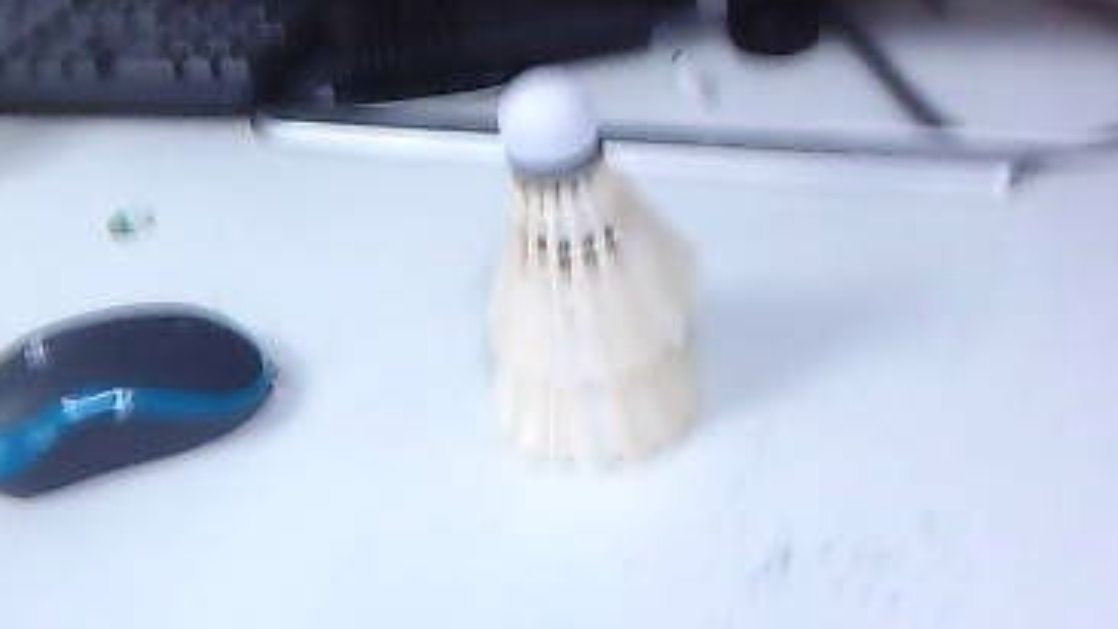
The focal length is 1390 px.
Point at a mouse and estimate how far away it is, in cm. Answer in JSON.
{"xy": [105, 392], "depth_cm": 41.9}
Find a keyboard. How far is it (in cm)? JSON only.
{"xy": [129, 47], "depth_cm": 66.5}
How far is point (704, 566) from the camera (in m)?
0.356
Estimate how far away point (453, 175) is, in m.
0.559
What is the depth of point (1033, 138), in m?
0.501
